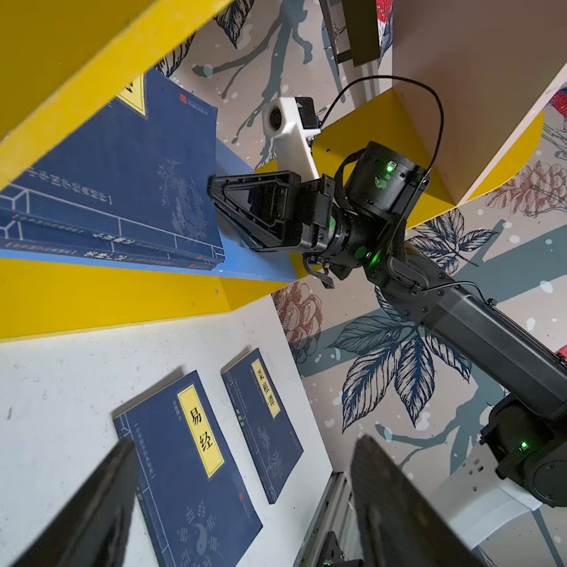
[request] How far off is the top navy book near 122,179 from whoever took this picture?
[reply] Approximately 200 millimeters.
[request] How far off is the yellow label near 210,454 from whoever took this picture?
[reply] Approximately 400 millimeters.
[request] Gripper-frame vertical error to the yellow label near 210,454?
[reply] Down 286 millimeters.
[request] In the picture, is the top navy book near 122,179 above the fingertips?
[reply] Yes.
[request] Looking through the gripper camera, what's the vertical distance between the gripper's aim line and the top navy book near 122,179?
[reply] Up 36 millimeters.
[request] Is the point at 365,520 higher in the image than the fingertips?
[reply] No.
